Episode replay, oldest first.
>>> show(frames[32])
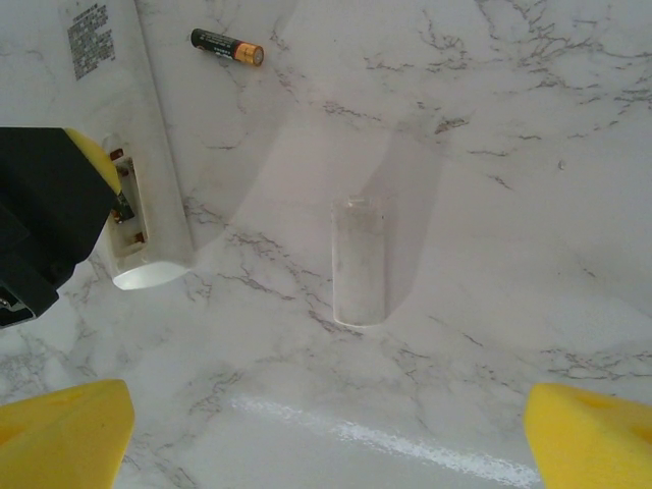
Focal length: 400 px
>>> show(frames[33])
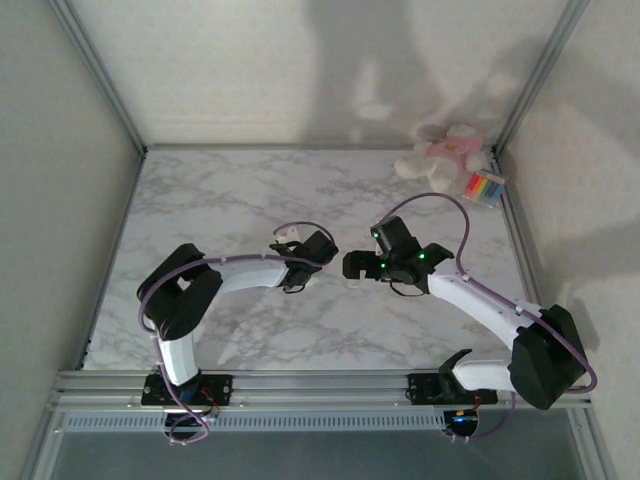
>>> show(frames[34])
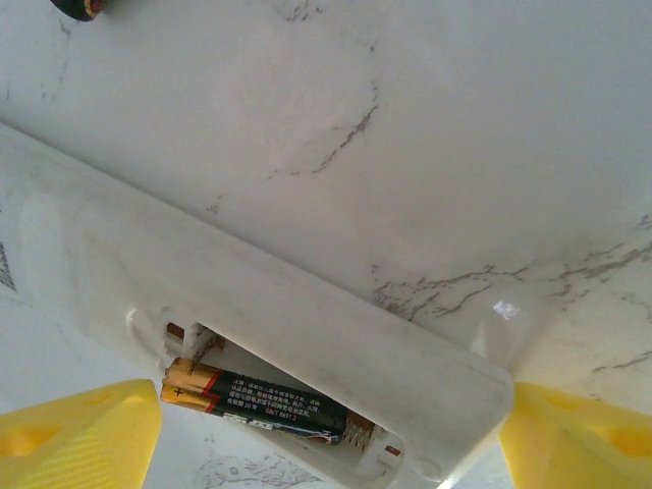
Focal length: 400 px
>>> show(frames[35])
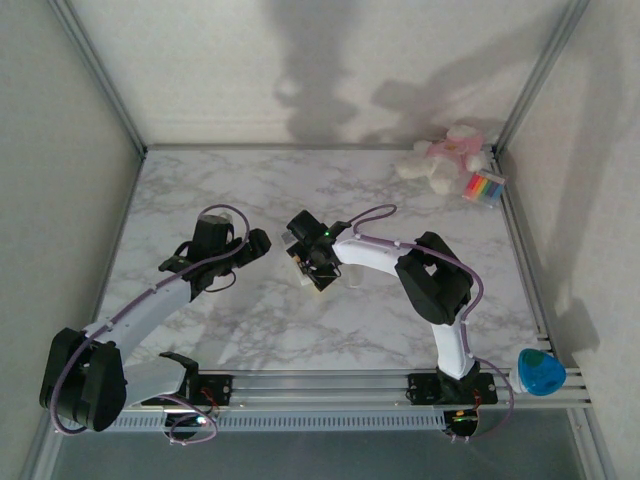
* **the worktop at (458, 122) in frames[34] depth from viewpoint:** 0.07 m.
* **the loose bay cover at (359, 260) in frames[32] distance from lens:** 0.19 m.
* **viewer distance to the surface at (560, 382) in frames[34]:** 0.09 m.
